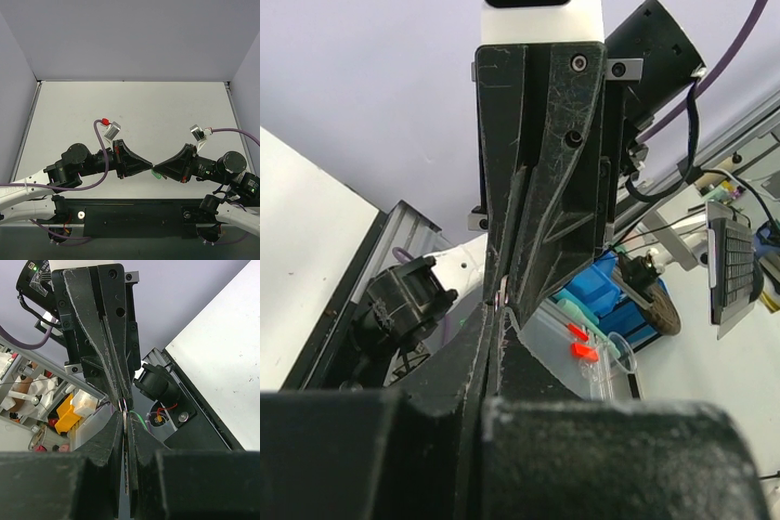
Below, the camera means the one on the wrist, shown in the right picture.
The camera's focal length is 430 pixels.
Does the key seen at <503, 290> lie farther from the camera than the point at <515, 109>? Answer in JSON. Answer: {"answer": false}
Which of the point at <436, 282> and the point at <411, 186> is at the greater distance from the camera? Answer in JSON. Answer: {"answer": "point at <411, 186>"}
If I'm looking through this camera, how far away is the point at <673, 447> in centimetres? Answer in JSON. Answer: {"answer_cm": 3.1}
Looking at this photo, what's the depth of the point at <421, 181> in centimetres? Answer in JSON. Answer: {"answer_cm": 73.7}
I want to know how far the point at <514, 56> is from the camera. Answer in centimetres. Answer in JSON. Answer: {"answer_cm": 18.5}
